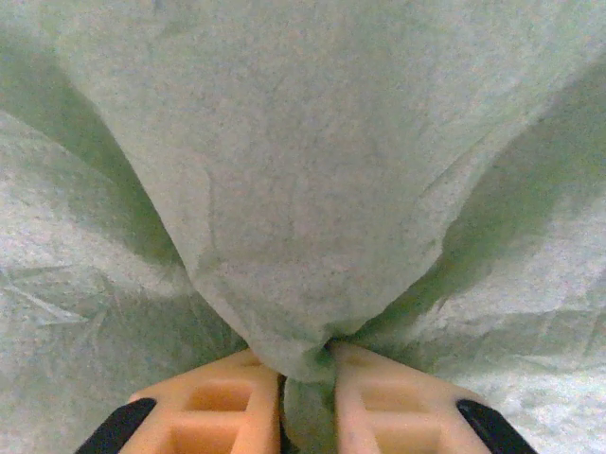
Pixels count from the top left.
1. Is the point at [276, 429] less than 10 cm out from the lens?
yes
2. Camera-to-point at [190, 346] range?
approximately 8.4 cm
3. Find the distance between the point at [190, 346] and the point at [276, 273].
approximately 3.0 cm
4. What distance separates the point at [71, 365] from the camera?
approximately 7.9 cm
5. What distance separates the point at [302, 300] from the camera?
approximately 7.2 cm
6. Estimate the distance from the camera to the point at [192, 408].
approximately 6.5 cm
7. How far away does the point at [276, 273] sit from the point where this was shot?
approximately 7.2 cm
